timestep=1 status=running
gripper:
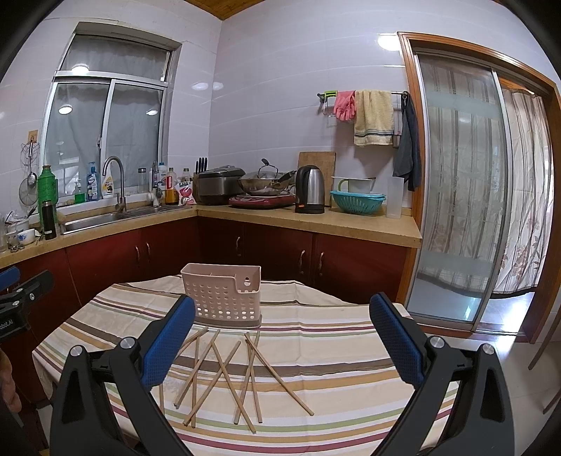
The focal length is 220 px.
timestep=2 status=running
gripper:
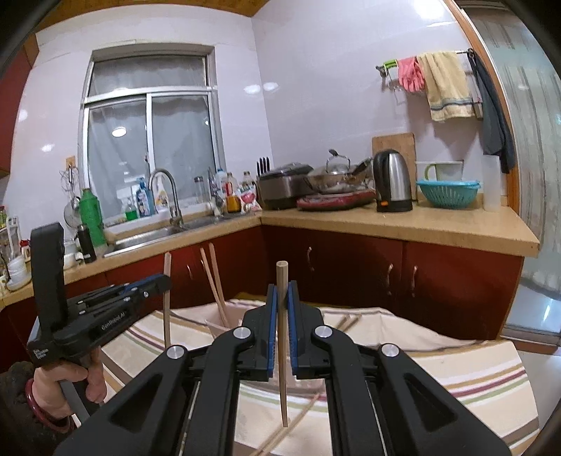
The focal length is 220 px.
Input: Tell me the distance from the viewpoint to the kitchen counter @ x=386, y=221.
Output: 0.61 m
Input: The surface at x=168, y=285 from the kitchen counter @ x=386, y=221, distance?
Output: 0.61 m
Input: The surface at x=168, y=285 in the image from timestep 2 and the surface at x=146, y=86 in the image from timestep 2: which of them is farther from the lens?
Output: the surface at x=146, y=86 in the image from timestep 2
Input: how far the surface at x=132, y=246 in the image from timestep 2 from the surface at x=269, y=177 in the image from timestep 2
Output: 0.79 m
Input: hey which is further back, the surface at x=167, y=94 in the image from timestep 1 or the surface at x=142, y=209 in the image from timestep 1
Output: the surface at x=167, y=94 in the image from timestep 1
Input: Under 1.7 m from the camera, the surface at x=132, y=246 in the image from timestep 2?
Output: yes
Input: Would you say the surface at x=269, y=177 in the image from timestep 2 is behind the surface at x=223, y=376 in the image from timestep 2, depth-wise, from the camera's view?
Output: yes
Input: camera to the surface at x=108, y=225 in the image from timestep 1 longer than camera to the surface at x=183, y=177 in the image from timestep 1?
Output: no
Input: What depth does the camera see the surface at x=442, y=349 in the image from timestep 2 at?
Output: 0.31 m
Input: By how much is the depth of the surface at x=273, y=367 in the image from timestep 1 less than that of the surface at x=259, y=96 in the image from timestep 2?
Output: 1.27 m
